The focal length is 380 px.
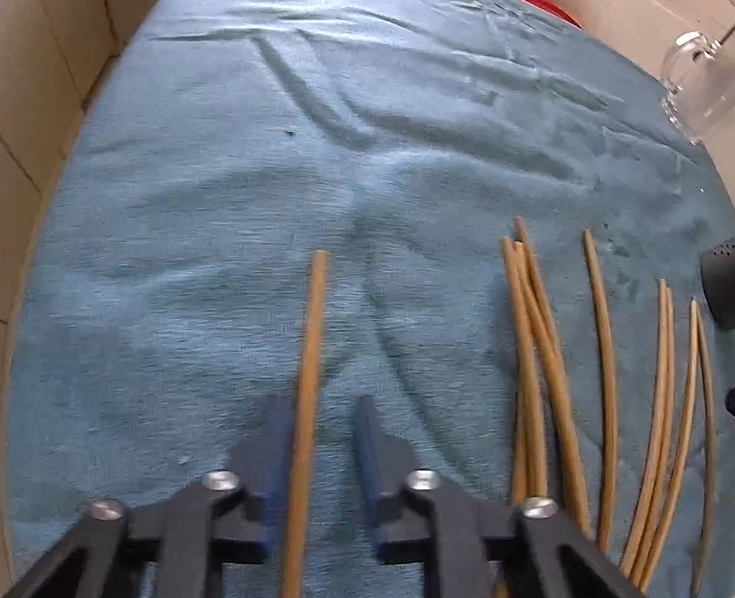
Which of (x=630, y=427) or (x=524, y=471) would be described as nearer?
(x=524, y=471)

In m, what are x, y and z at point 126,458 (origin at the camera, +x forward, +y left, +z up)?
(0.102, 0.081, -0.055)

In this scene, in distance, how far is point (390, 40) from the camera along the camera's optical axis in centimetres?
21.5

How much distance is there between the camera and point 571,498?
0.134 m

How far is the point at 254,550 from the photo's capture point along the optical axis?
0.059m

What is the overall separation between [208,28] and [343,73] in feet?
0.323

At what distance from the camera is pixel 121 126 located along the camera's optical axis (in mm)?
145

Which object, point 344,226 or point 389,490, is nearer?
point 389,490

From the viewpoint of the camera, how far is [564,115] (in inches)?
9.38

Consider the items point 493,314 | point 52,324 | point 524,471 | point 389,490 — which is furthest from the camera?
point 493,314

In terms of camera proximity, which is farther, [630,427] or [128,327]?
[630,427]

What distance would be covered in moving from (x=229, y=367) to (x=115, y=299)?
0.052 m

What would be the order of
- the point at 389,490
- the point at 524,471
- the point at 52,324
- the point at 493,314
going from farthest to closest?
1. the point at 493,314
2. the point at 524,471
3. the point at 52,324
4. the point at 389,490

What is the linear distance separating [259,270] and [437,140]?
4.64 inches

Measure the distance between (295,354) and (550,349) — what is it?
108mm

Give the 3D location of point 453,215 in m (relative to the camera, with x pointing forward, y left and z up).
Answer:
(0.171, -0.041, 0.038)

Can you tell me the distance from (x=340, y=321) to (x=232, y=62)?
16.1cm

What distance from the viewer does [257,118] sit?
164 mm

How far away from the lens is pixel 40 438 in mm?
92

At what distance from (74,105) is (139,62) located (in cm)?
114.9

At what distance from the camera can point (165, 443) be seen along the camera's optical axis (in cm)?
10.8

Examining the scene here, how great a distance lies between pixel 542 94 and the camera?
24.0cm

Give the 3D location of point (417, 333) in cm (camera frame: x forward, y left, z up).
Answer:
(14.6, -1.9, -1.3)
